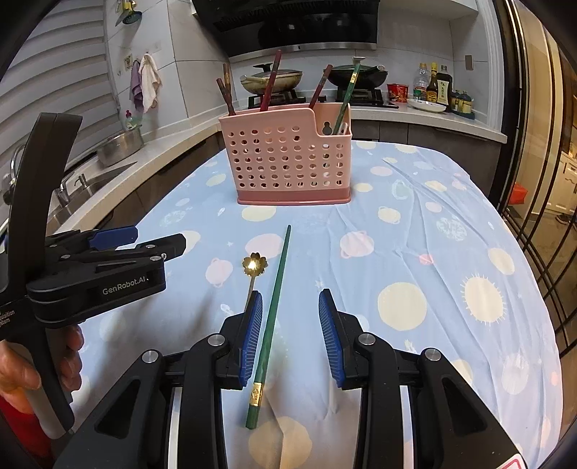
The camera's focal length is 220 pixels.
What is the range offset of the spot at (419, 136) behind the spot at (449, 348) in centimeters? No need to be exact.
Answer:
57
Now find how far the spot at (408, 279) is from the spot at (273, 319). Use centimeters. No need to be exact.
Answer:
15
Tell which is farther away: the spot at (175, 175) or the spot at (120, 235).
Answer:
spot at (175, 175)
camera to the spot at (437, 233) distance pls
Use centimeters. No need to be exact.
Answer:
26
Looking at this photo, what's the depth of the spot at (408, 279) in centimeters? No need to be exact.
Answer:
21
